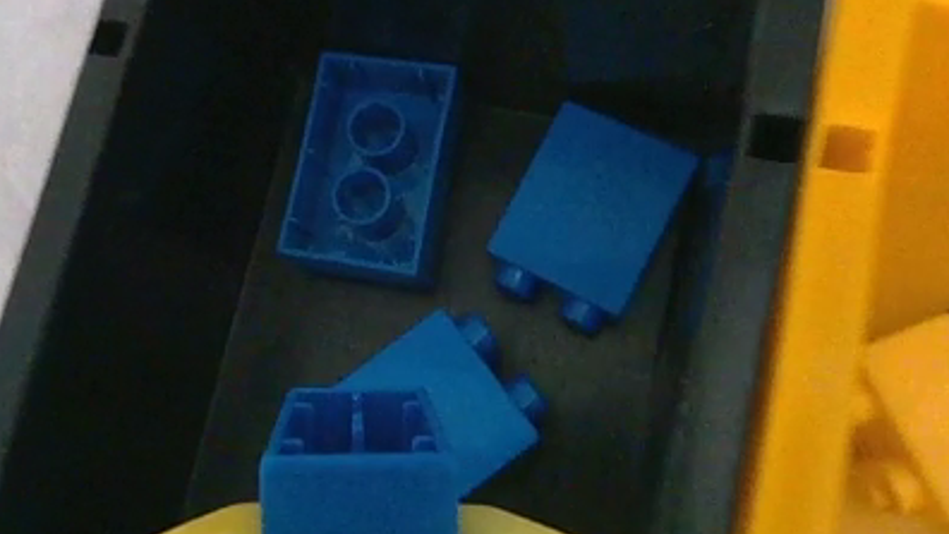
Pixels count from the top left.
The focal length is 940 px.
Prompt: If the robot picked up the blue lego at (382,128), which horizontal direction would it need to carry it to reach the blue brick at (588,214)?
Response: Right.

Prompt: In terms of width, is the blue lego at (382,128) larger than 80 millimetres? Reply YES or NO.
Response: NO.

Prompt: Is the measured width of the blue brick at (588,214) below 67 millimetres? Reply YES or NO.
Response: YES.

Prompt: Using the blue lego at (382,128) as the anchor, which vertical direction in the image is the blue brick at (588,214)? Answer up or down.
Response: Down.

